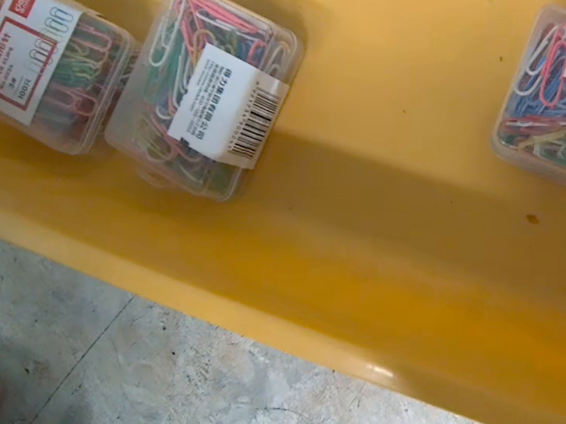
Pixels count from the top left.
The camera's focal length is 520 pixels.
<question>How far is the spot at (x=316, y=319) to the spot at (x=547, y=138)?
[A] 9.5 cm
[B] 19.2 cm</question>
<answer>[A]</answer>
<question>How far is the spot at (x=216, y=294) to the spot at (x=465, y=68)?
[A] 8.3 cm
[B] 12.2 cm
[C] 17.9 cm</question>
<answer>[B]</answer>
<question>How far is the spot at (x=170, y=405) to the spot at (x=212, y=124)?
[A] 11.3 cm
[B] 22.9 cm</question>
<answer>[A]</answer>
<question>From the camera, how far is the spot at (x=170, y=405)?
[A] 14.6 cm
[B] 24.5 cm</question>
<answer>[B]</answer>
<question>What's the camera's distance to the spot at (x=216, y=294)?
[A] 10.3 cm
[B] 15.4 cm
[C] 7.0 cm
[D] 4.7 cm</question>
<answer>[B]</answer>
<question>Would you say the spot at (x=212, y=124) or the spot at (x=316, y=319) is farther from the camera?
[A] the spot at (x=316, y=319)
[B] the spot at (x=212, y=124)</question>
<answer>[B]</answer>
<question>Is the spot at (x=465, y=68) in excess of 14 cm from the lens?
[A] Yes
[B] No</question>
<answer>[A]</answer>
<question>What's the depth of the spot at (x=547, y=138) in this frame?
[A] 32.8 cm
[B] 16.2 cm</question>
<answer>[B]</answer>
